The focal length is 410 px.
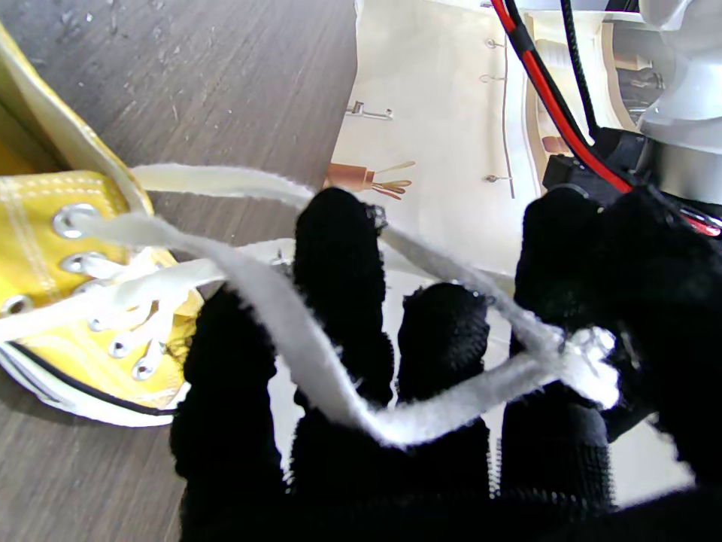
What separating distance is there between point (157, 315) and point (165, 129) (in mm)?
145

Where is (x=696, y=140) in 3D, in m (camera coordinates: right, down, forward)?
(0.148, -0.058, 0.168)

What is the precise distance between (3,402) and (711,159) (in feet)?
1.018

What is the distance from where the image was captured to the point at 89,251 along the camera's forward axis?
0.138 meters

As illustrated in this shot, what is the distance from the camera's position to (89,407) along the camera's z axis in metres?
0.180

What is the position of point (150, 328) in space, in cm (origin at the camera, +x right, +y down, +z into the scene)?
(-9.1, 2.5, 18.6)

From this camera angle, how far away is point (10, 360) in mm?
160

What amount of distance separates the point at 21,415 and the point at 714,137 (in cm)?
31.6

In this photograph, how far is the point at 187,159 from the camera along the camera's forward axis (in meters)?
0.303

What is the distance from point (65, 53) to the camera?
19.0 cm

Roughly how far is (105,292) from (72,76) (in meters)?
0.113

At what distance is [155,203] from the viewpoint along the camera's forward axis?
265 mm

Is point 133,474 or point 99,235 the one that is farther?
point 133,474

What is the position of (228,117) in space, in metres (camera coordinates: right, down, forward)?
(-0.111, -0.129, 0.360)

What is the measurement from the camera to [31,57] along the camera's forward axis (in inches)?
6.76

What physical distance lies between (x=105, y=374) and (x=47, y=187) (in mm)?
85

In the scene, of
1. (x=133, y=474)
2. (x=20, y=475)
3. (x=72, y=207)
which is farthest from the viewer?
(x=133, y=474)

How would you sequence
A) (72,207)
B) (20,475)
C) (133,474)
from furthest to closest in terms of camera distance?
(133,474), (20,475), (72,207)

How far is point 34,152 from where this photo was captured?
5.65 inches

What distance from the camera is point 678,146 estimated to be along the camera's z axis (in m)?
0.174

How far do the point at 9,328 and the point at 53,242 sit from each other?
0.099 ft

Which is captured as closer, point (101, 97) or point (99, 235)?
point (99, 235)

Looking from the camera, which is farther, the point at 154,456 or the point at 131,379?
the point at 154,456
